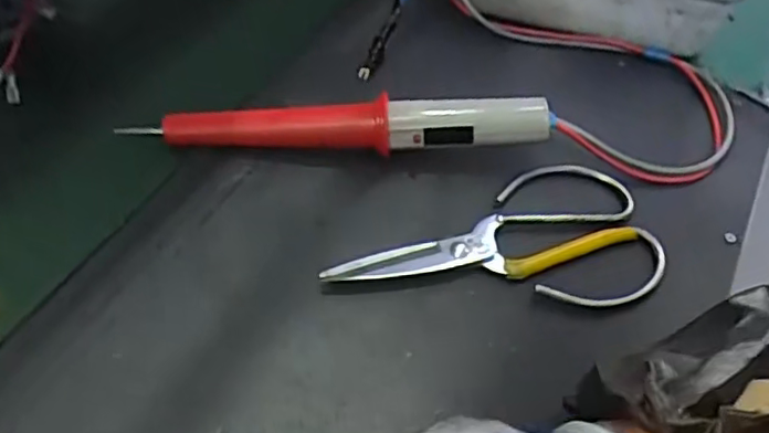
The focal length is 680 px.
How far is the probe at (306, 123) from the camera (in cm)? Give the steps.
Edges: (118, 128), (549, 128)
Physical span ≈ 28.5 cm
Apparent span = 549 − 118 = 431 px
Distance = focal length × physical span / apparent span = 680 × 28.5 / 431 = 45.0 cm
